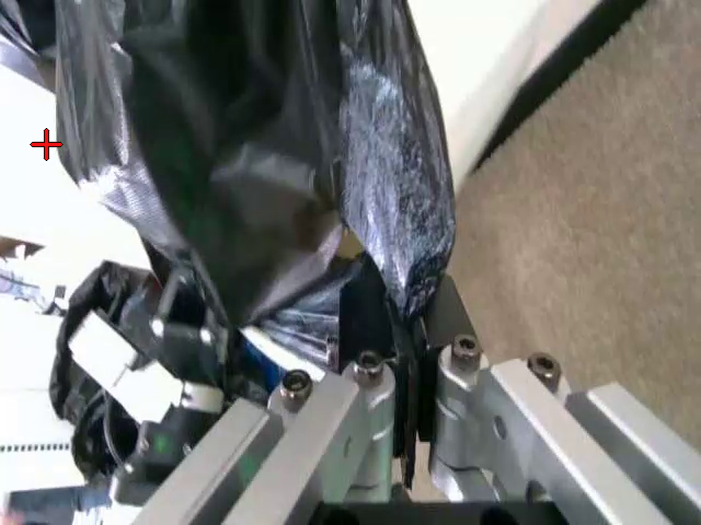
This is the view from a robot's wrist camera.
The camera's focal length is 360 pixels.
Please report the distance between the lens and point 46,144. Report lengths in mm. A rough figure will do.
491 mm from the camera.

